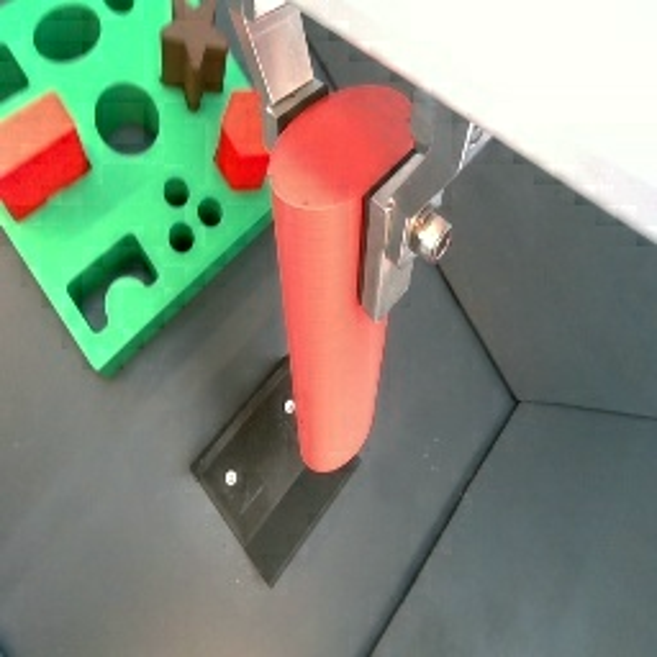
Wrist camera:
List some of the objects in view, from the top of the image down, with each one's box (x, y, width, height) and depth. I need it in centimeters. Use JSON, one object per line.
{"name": "brown star block", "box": [162, 0, 66, 110], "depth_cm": 32.4}
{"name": "green shape sorting board", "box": [0, 0, 269, 375], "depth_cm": 34.5}
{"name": "red hexagonal block", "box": [216, 90, 53, 100], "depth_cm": 32.7}
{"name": "red rectangular block", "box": [0, 92, 90, 129], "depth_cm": 28.1}
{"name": "black rectangular plate", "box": [192, 359, 167, 226], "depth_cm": 38.4}

